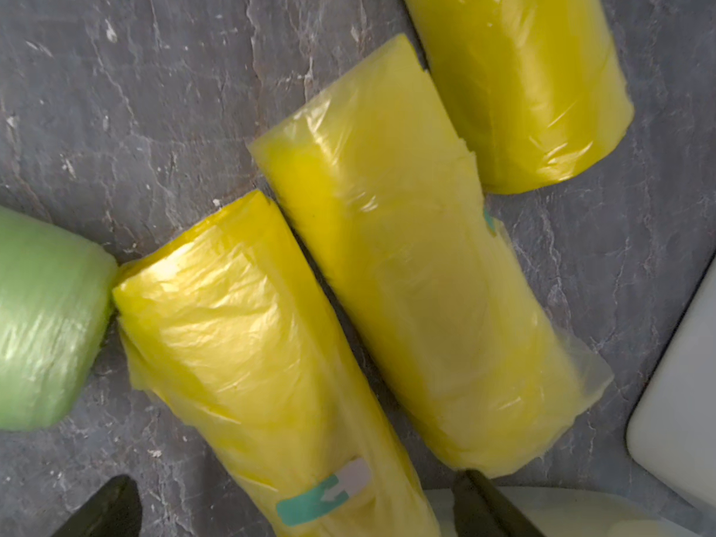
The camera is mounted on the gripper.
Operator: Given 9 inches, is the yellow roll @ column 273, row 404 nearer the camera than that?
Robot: yes
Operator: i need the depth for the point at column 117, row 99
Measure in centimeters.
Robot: Maybe 12.1 centimeters.
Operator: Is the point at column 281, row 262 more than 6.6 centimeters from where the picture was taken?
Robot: yes
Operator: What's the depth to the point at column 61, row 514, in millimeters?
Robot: Somewhere near 123 millimeters.
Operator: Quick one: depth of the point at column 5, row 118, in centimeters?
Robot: Around 10.7 centimeters.
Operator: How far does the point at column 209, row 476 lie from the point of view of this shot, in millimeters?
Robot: About 148 millimeters from the camera.
